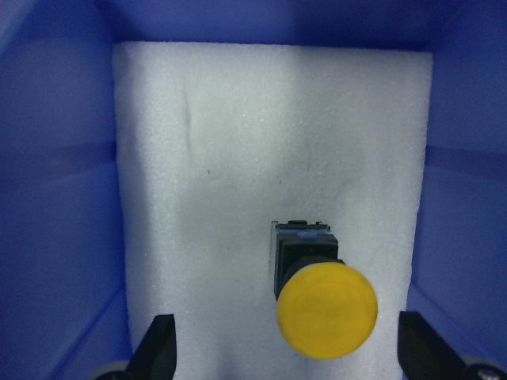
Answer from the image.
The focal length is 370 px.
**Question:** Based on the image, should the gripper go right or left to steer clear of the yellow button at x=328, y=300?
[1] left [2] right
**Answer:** 1

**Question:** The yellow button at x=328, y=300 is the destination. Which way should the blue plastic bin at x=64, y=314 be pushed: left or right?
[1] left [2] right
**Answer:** 2

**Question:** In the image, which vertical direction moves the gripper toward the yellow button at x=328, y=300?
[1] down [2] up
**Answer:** 2

